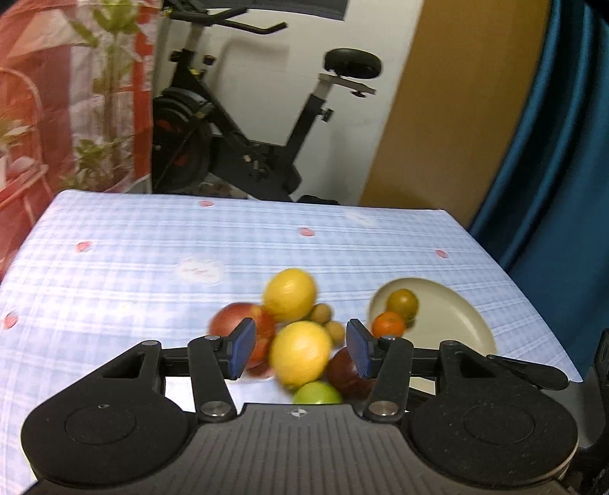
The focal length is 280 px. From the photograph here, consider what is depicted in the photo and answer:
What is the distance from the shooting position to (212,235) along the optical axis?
0.407m

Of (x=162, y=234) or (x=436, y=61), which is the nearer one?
(x=162, y=234)

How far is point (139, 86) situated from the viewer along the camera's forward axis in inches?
31.02

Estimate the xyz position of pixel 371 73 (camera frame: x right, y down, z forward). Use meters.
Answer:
(0.226, -0.588, 0.759)

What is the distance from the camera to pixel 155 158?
43.94 inches

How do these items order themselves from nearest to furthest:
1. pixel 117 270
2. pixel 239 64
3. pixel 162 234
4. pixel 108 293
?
1. pixel 108 293
2. pixel 117 270
3. pixel 162 234
4. pixel 239 64

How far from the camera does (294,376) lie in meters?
0.230

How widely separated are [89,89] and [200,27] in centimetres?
48.5

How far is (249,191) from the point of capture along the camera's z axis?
1152mm

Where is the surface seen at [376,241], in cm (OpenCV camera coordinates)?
(13.0, -2.8, 48.0)

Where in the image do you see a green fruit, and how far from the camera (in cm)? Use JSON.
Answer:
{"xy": [316, 394], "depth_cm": 21.3}

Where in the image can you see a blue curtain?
[552, 190]

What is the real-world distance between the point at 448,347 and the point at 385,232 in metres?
0.443

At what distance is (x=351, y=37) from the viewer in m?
0.920

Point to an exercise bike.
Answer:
(267, 152)

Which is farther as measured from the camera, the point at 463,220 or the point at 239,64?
the point at 239,64

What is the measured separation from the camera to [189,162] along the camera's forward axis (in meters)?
1.126

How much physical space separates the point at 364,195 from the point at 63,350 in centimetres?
70.8

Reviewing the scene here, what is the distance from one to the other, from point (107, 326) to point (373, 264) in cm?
36.9

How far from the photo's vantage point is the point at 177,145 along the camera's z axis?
106.1 cm
